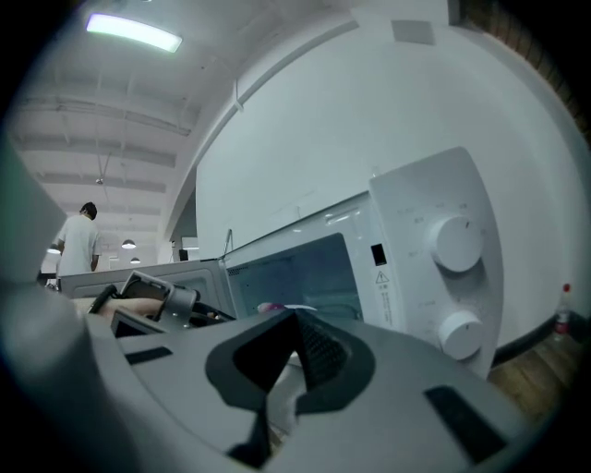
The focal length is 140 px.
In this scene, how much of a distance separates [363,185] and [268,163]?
527 mm

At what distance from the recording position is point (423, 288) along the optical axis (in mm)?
83

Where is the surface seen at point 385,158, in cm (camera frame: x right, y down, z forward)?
(30.6, -27.3, 39.7)

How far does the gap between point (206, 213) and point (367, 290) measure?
1443 millimetres

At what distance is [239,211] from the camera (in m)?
0.855

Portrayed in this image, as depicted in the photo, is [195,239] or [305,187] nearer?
[305,187]

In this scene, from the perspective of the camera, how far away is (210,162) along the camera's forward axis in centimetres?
121.9

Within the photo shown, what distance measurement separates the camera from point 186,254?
2114 millimetres

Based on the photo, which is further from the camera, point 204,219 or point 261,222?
point 204,219

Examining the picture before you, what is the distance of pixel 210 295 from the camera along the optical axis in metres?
0.257

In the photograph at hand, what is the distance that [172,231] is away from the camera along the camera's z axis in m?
2.987

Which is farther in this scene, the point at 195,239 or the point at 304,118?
the point at 195,239

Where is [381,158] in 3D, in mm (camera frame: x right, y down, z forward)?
(296, -275, 404)

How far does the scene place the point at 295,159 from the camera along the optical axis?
609 mm

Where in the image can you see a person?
(78, 242)

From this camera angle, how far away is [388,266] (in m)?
0.120

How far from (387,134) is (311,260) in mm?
534

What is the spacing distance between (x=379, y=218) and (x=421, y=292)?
7.0cm
